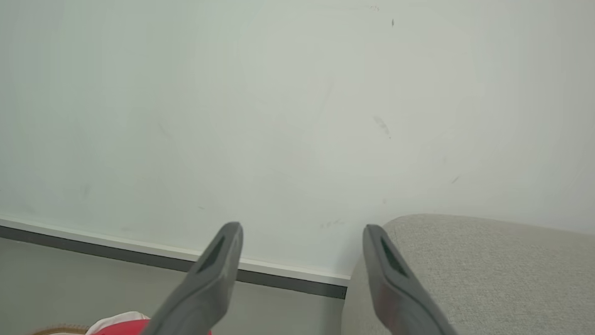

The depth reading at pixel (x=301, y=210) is 66 cm.
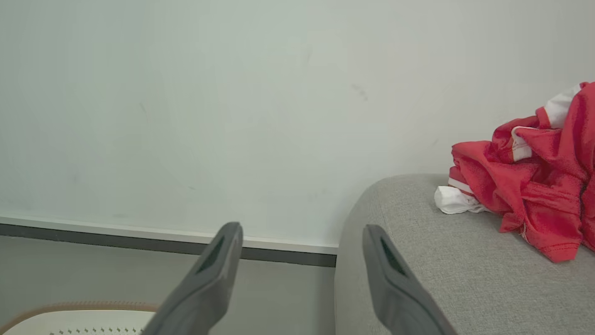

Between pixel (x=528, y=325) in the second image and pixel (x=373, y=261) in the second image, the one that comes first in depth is pixel (x=373, y=261) in the second image.
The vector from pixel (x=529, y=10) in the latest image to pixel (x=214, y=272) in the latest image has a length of 65 cm.
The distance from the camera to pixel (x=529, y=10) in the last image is 51 cm.
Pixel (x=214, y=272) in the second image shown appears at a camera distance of 8 cm.
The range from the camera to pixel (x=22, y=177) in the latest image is 74 cm.
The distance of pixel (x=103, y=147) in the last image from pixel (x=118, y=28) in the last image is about 25 cm.
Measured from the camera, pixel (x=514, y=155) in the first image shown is 55 cm away.
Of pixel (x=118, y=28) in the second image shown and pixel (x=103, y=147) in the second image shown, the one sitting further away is pixel (x=103, y=147) in the second image shown.
